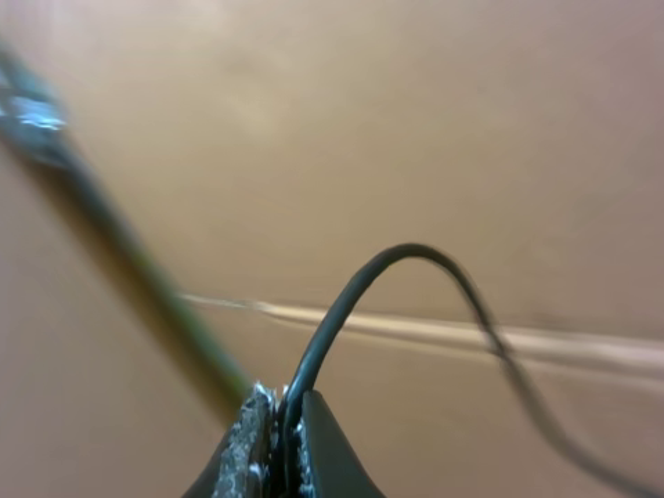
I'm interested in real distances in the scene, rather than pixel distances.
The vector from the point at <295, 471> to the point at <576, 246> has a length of 14.9 cm.
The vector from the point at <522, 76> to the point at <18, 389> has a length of 54.6 cm.
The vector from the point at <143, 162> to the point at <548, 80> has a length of 32.5 cm.
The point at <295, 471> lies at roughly 7.0 cm from the camera.
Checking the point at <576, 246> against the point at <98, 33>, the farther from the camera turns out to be the point at <98, 33>.
